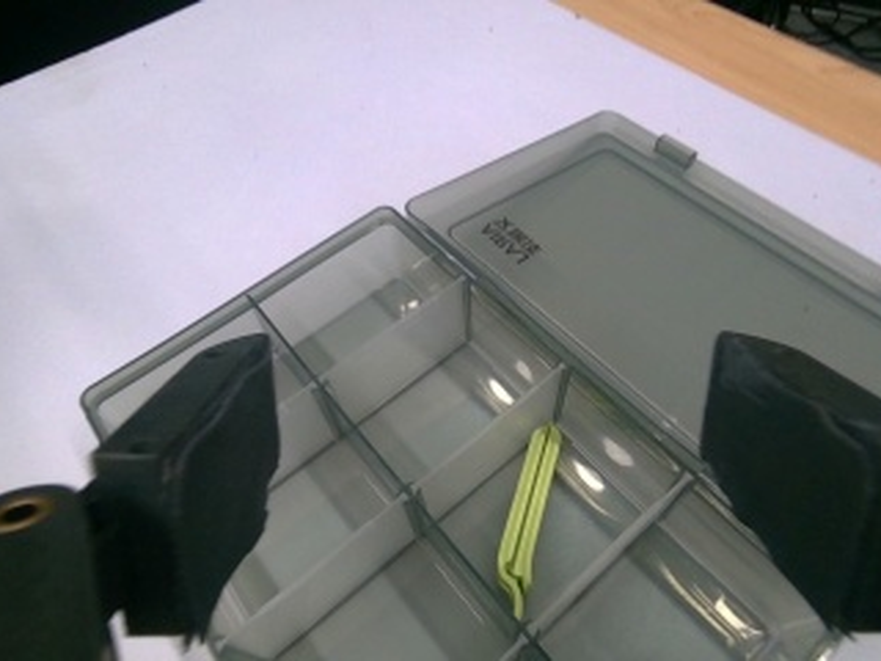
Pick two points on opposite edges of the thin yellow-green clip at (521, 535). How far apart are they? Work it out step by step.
True size ~ 5.7 cm
Opposite edges: (509, 597), (545, 424)
Apparent size = sqrt((545 - 509)**2 + (597 - 424)**2) = 177 px
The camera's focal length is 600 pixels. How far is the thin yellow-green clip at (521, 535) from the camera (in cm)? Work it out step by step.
Depth = focal length * true size / apparent size = 600 * 5.7 / 177 = 19.3 cm
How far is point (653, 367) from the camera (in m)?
0.228
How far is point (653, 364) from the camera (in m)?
0.228
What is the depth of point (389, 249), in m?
0.247
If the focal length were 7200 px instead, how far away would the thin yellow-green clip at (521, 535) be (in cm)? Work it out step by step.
Depth = focal length * true size / apparent size = 7200 * 5.7 / 177 = 231.9 cm
